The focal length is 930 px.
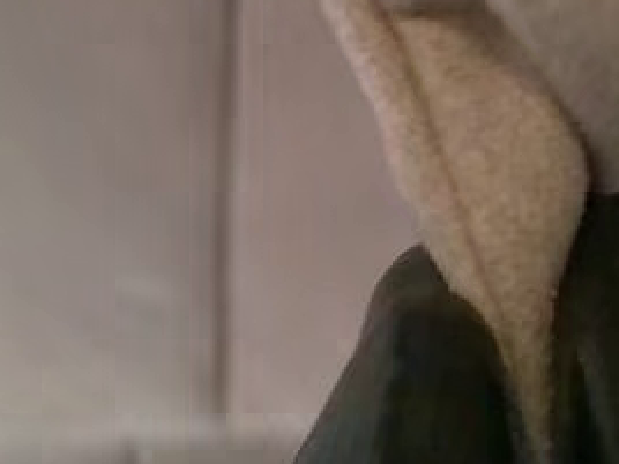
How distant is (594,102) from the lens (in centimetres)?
7.5

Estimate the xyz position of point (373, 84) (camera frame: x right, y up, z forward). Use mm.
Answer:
(5, 13, 80)

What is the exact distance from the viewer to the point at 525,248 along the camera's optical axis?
7.2cm

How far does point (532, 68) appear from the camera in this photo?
0.075m

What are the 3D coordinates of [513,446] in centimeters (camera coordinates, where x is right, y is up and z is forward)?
(1.5, -1.6, 6.9)

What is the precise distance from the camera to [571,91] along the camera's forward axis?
0.074 metres

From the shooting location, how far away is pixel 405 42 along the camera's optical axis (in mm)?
79

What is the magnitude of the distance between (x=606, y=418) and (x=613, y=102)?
0.027 meters

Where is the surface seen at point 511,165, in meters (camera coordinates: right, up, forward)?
(0.016, 0.005, 0.073)

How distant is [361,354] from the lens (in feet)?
0.234

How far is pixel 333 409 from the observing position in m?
0.070

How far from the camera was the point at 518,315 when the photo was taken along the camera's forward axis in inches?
2.80

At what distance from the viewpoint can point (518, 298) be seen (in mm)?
71

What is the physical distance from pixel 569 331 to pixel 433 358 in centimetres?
1.1
